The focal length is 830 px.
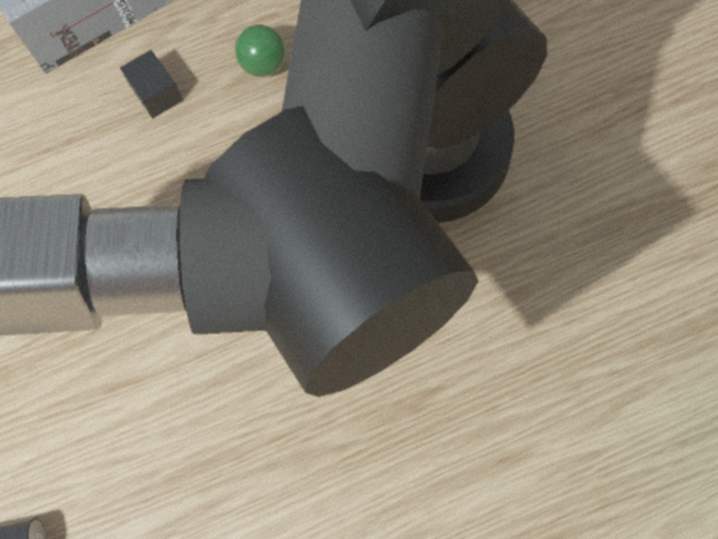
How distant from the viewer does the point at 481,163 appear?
62.8 cm

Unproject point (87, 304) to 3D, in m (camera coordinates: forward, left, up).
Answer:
(0.384, 0.125, -0.016)

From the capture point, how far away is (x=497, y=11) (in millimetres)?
440

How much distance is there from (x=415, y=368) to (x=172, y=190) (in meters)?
0.246

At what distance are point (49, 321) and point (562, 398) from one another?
362mm

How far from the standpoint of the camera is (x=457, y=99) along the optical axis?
19.62 inches

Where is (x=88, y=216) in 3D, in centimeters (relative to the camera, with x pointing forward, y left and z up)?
(38.5, 12.5, 2.5)

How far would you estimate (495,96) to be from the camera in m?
0.525

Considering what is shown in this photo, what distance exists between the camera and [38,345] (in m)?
0.634

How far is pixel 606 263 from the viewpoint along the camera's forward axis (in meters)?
0.629

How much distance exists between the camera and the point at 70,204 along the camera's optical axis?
38.4 centimetres

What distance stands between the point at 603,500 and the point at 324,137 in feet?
1.123

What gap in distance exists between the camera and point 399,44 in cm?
39.0

